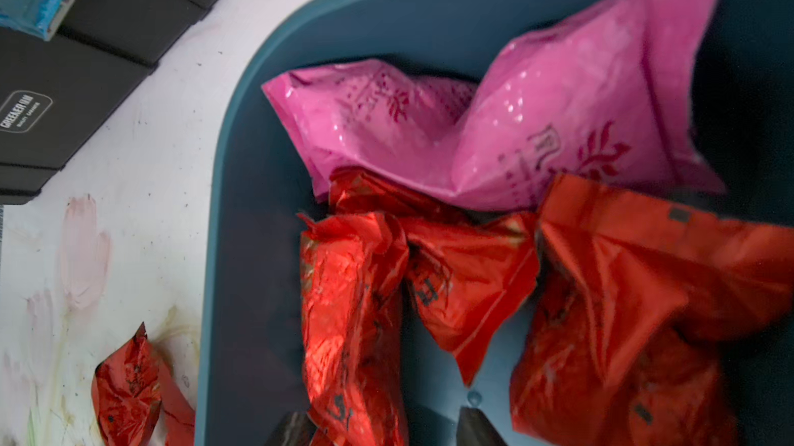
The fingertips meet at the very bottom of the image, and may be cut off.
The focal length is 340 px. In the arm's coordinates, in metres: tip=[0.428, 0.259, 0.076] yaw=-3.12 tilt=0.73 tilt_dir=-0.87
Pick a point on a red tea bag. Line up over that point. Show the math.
Red tea bag: pixel (354, 306)
Where the gripper would land: (446, 374)
Error right in the picture ≈ -0.015 m
Error up in the picture ≈ 0.030 m
Picture right, in the arm's axes = (cos(yaw), sin(yaw)) = (cos(-3.12), sin(-3.12)) = (-1.000, -0.022)
Picture up, in the arm's axes = (-sin(yaw), cos(yaw)) = (0.022, -1.000)
Move = error right * picture right + error up * picture up = -0.015 * (-1.000, -0.022) + 0.030 * (0.022, -1.000) = (0.016, -0.030) m
Goal = tip + move = (0.428, 0.259) + (0.016, -0.030) = (0.444, 0.229) m
Distance to move = sqrt(0.016^2 + (-0.030)^2) = 0.034 m
Lined up before the move (within 0.02 m)? 0.034 >= 0.02, so no
